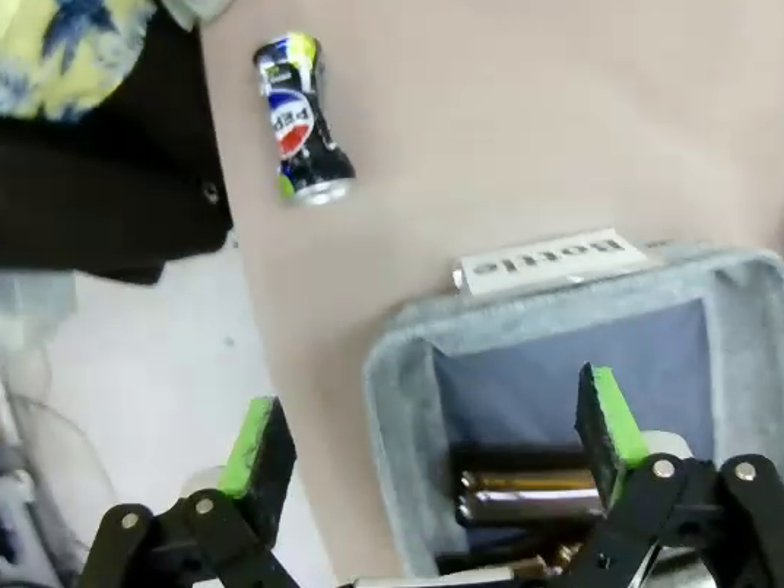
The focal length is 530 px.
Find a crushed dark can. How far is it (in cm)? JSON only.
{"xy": [317, 171], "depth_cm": 32.8}
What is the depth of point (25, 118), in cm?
30.9
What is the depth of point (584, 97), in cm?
36.9
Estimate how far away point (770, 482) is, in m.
0.079
